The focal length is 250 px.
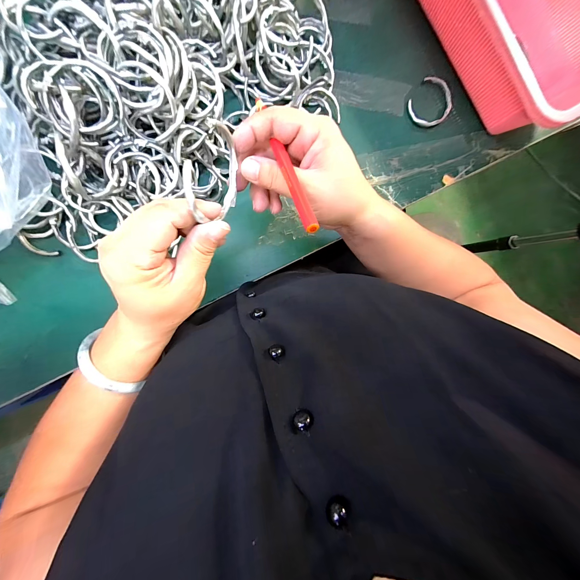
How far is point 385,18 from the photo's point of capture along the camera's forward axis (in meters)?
0.332

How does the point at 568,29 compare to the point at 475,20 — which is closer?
the point at 475,20

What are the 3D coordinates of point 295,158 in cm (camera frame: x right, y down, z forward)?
(0.4, -10.3, 19.7)

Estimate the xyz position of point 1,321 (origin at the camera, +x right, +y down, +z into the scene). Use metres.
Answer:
(-0.323, 0.035, 0.280)

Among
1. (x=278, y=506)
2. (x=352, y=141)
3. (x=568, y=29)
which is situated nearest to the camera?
(x=278, y=506)

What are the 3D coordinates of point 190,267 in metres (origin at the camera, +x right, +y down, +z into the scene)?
(-0.067, -0.015, 0.169)

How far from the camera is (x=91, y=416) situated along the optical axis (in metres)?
0.203

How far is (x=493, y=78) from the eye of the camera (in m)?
0.300

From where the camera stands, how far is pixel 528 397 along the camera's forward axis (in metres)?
0.138

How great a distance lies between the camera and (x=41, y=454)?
0.201 metres

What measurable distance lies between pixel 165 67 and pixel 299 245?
0.701ft

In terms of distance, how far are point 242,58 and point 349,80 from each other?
5.61 inches

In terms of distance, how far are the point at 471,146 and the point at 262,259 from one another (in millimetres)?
338

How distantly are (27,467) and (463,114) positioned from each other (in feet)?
2.018

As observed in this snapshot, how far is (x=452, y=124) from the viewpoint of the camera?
349mm

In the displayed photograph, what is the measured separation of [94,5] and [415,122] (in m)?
0.372

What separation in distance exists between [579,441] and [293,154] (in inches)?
9.36

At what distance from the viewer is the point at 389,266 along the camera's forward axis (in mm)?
258

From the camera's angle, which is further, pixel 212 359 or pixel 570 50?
pixel 570 50

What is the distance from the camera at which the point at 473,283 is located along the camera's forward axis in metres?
0.268

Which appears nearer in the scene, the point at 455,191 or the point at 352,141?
the point at 352,141

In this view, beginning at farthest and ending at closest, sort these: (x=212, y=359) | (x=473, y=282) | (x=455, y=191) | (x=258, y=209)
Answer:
1. (x=455, y=191)
2. (x=473, y=282)
3. (x=258, y=209)
4. (x=212, y=359)

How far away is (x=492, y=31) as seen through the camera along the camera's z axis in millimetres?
265
